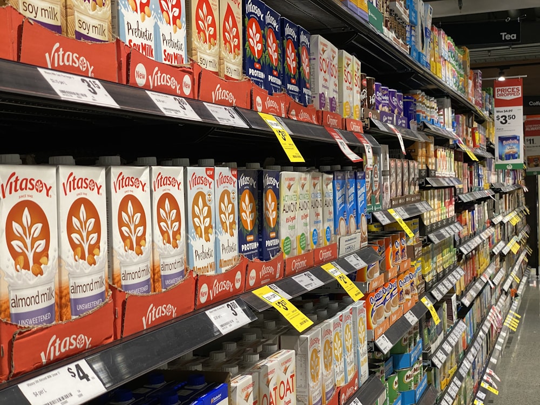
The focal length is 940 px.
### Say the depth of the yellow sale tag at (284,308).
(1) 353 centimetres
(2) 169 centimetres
2

